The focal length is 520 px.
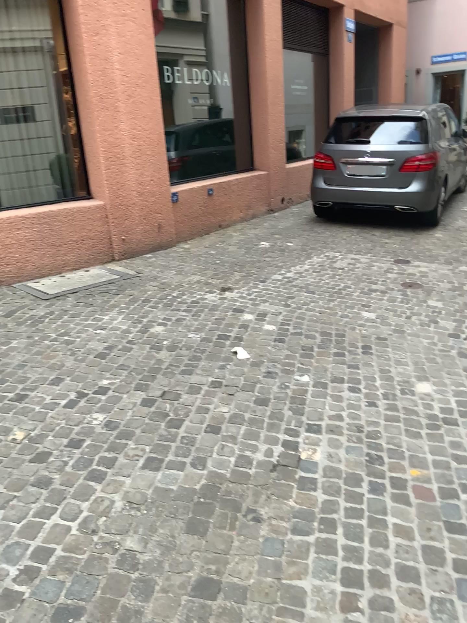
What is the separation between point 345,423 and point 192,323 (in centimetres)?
157

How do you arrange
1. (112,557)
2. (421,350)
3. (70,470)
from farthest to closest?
(421,350) → (70,470) → (112,557)

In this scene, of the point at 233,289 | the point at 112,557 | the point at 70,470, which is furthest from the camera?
the point at 233,289

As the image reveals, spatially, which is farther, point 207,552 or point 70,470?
point 70,470

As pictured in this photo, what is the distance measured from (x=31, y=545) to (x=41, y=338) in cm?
190

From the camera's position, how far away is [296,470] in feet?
7.77

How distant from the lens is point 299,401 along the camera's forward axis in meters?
2.92

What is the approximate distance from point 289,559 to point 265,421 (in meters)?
0.89

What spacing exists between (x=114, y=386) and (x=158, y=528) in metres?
1.15

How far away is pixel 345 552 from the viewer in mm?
1933

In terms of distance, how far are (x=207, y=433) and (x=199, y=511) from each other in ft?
1.78

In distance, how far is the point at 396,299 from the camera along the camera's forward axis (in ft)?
14.6

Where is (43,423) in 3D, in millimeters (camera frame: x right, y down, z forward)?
(-963, 606, 2641)

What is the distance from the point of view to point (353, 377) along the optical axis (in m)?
3.19

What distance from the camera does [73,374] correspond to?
10.3ft

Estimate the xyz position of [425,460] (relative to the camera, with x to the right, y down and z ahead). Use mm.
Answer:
(919, 738, 2461)

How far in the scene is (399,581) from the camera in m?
1.82

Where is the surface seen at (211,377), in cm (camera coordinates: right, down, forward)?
(-13, 44, 316)

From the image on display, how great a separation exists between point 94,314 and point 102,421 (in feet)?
5.00

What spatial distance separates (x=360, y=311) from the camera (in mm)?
4195

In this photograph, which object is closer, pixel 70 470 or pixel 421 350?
pixel 70 470

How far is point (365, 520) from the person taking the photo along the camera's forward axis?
82.0 inches
